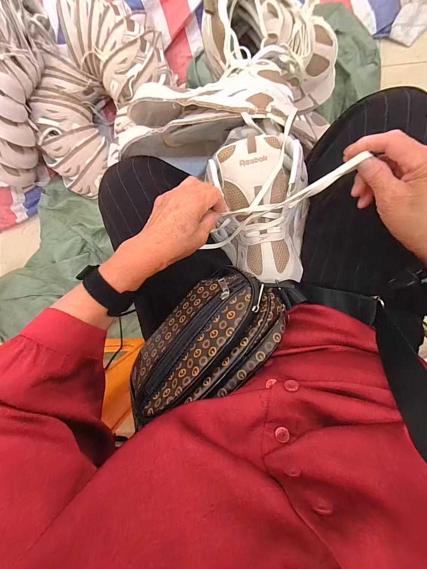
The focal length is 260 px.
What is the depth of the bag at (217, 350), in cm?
32.2
